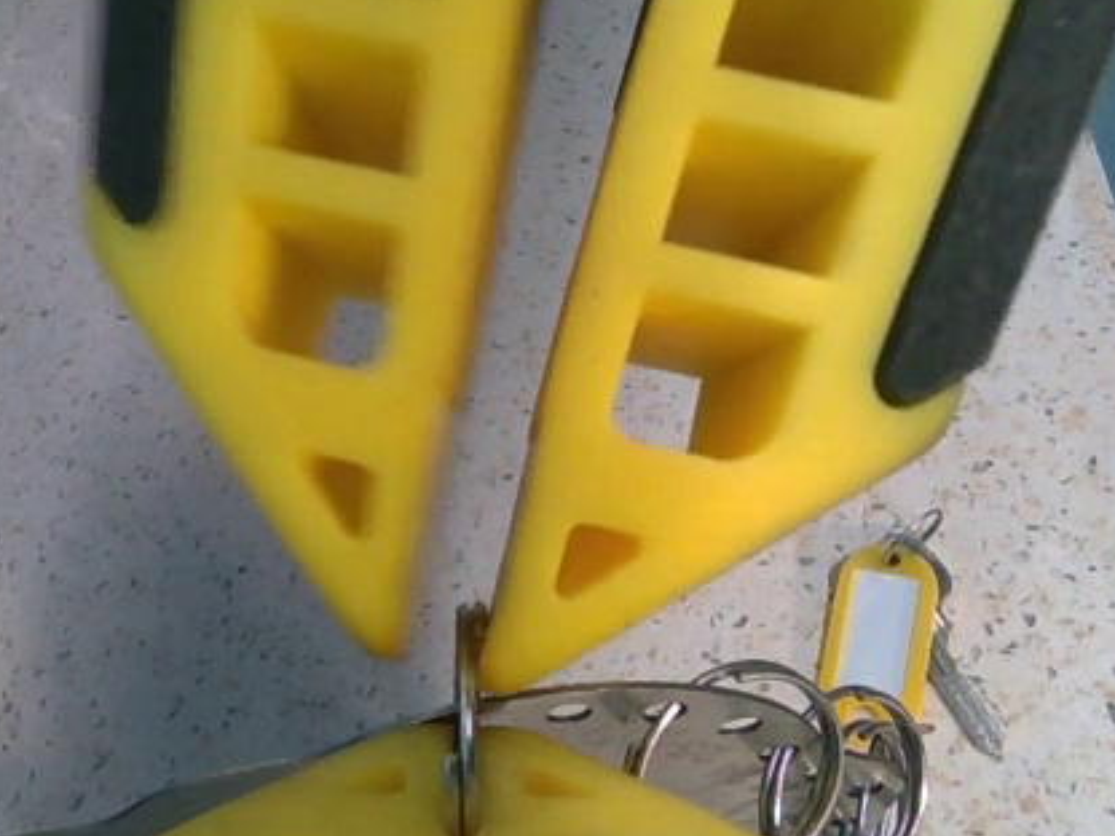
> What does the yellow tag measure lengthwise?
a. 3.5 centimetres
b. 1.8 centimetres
a. 3.5 centimetres
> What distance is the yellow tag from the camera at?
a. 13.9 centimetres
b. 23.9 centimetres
b. 23.9 centimetres
